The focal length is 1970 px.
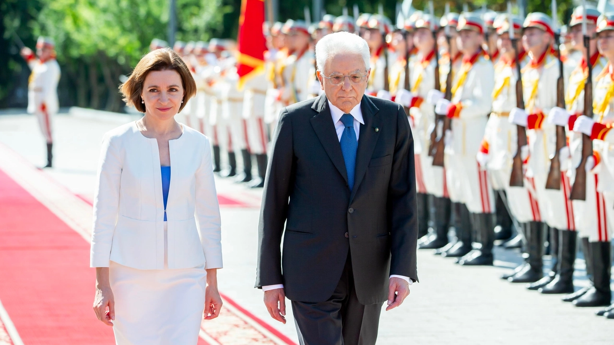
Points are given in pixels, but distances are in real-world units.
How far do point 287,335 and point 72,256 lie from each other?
552cm

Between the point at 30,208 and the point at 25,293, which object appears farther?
the point at 30,208

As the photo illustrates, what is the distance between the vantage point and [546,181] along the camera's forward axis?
14508 millimetres

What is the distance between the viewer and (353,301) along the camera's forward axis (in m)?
7.47

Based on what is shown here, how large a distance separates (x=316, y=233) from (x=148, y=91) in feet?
2.81

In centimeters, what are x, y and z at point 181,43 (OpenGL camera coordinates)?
(-372, 383, -5831)

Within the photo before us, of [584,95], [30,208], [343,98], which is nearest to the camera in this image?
[343,98]

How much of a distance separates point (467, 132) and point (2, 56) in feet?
208

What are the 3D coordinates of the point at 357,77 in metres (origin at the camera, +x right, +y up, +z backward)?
(0.19, 0.35, -7.28)

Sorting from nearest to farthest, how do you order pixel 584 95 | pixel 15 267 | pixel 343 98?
pixel 343 98 → pixel 584 95 → pixel 15 267

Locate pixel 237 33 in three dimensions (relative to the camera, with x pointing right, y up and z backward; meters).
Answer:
(-2.16, 4.34, -61.22)

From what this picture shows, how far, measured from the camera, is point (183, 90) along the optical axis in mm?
7719

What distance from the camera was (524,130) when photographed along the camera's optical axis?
1516 cm

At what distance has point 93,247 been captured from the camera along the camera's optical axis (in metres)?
7.30

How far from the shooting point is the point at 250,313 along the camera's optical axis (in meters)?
12.7

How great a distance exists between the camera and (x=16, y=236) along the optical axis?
18953mm

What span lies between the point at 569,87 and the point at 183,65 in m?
6.42

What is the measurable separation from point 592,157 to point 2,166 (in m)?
20.9

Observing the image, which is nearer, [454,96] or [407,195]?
[407,195]

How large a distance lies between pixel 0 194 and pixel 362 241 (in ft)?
61.7

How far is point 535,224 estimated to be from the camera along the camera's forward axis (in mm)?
15336

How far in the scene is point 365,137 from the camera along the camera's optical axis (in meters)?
7.39

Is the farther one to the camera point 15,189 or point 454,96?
point 15,189
